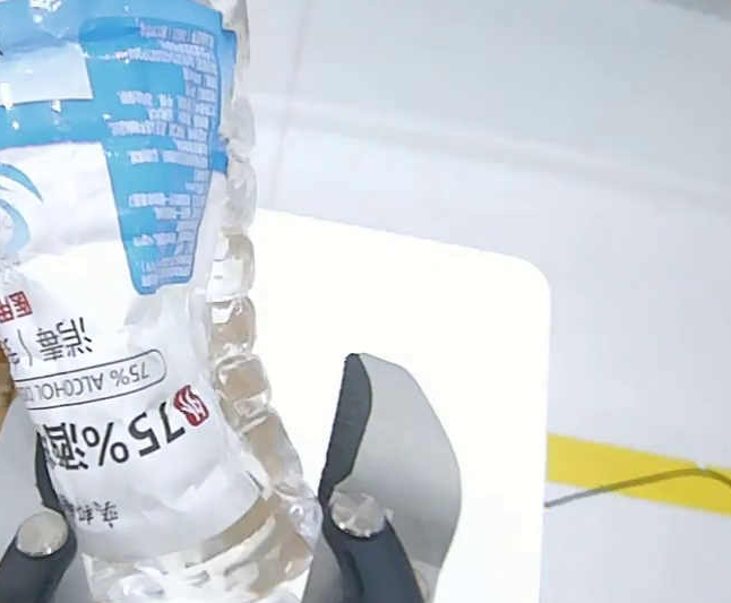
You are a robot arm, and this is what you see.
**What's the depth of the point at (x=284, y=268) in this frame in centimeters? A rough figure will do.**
51 cm.

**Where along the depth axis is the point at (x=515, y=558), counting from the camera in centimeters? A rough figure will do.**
44 cm.

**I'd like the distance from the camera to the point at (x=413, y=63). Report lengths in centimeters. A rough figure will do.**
159 cm.

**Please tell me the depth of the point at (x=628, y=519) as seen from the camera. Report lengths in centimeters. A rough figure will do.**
109 cm.

